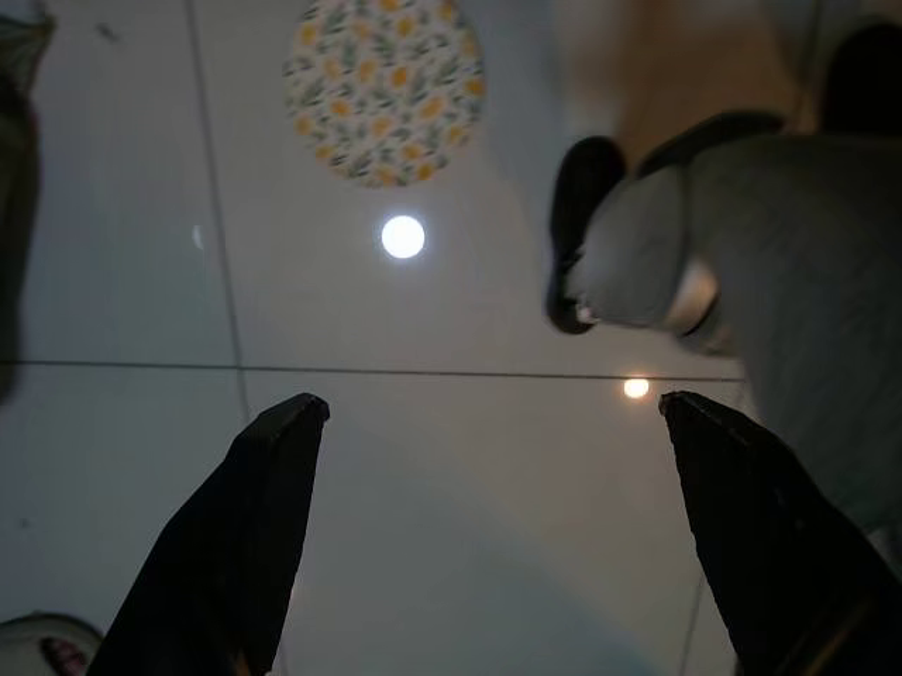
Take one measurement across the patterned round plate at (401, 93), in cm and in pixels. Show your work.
Physical size ~ 19.8 cm
Opposite edges: (286, 93), (484, 93)
Size in pixels = 484 - 286 = 198 px
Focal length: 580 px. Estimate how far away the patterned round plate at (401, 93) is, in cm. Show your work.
Distance = focal length * physical size / size in pixels = 580 * 19.8 / 198 = 58.0 cm
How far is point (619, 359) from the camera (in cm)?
65.5
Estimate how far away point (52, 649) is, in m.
0.829
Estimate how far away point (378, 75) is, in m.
0.566
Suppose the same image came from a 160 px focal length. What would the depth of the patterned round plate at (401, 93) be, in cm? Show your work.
Distance = focal length * physical size / size in pixels = 160 * 19.8 / 198 = 16.0 cm
